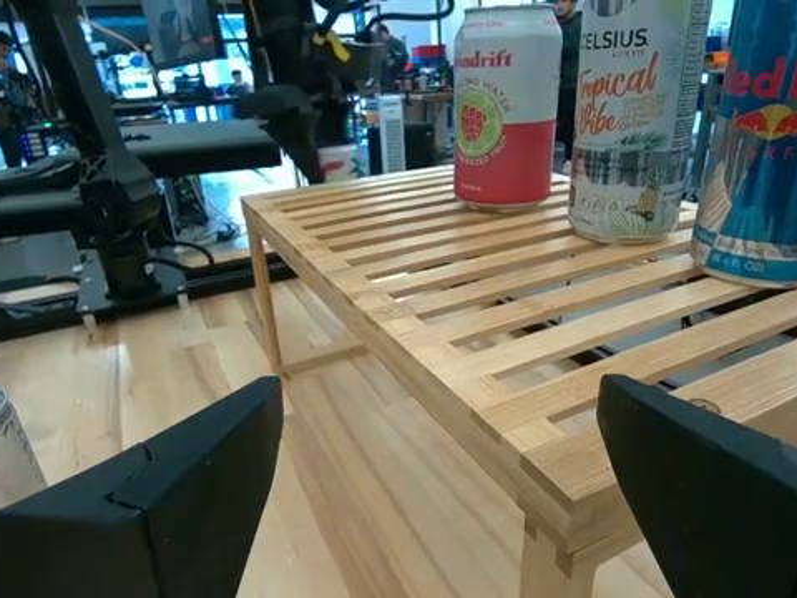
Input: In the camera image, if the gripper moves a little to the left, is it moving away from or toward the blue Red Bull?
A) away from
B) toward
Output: A
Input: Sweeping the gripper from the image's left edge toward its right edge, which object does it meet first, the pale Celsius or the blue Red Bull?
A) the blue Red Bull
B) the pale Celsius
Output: B
